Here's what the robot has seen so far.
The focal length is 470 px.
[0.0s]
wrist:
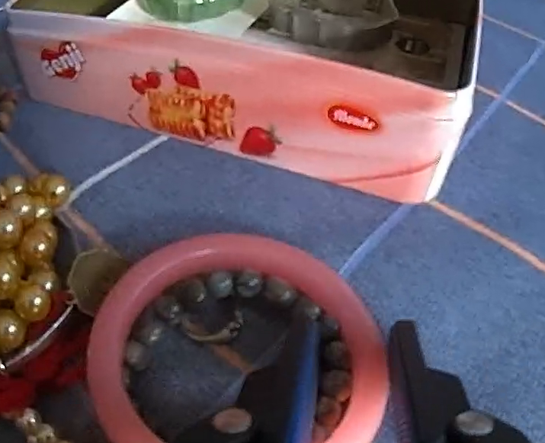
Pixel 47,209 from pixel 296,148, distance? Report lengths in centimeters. 8.6 centimeters
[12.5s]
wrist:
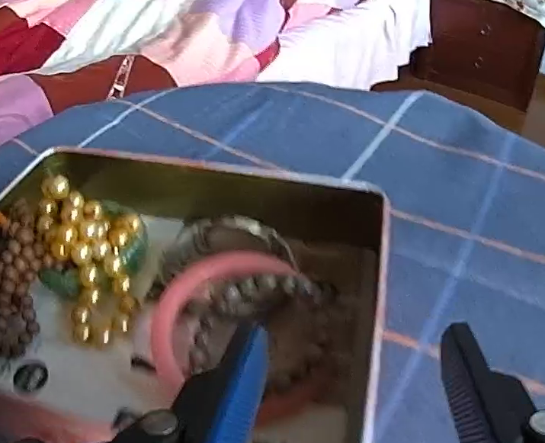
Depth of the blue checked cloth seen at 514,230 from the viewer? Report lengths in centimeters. 25.6 centimeters
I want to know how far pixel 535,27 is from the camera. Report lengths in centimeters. 152.7 centimeters
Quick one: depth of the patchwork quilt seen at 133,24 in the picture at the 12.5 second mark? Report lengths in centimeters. 74.5 centimeters
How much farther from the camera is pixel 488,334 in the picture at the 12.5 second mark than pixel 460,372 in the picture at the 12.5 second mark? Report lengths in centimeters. 11.0 centimeters
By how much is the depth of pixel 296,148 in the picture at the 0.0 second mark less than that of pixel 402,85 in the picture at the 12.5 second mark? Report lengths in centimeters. 171.5 centimeters
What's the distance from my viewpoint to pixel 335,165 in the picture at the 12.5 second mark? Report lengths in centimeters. 31.0 centimeters
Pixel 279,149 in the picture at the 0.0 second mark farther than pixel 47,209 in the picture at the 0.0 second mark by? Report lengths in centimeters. 2.4 centimeters
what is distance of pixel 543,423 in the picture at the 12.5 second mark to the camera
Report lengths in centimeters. 6.6 centimeters
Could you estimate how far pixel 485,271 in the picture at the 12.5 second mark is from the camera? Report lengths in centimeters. 23.3 centimeters
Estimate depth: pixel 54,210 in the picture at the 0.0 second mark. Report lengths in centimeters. 14.1 centimeters
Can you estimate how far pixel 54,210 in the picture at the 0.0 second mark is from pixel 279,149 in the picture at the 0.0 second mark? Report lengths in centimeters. 8.0 centimeters
